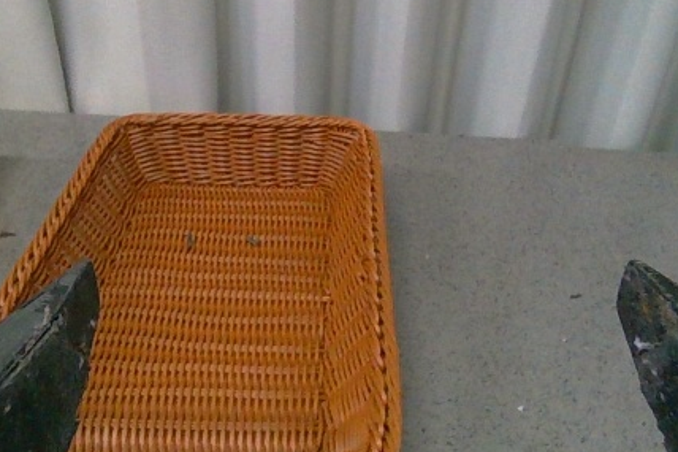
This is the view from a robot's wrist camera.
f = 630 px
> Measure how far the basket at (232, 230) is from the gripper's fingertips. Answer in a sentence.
The distance separating the basket at (232, 230) from the fingertips is 17.0 inches.
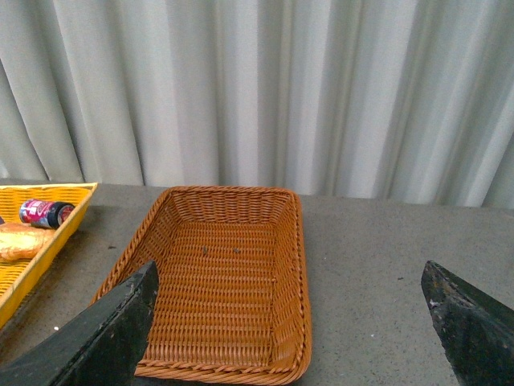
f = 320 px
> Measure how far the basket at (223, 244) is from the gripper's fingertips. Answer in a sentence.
The distance separating the basket at (223, 244) from the fingertips is 17.1 inches.
